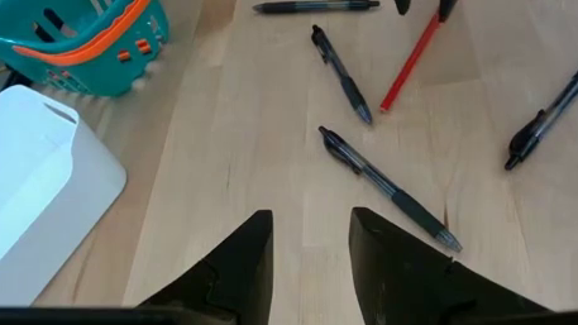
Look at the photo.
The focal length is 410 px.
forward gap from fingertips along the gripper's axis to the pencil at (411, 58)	26.8 centimetres
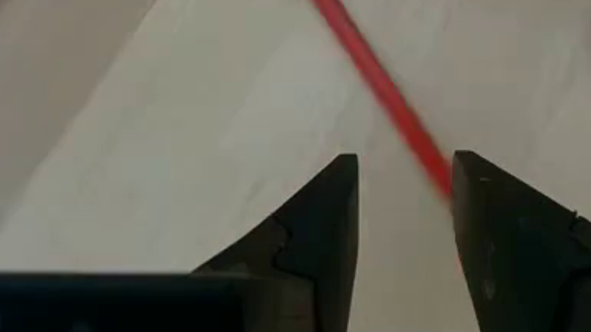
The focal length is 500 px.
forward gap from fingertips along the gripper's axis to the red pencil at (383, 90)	6.8 centimetres
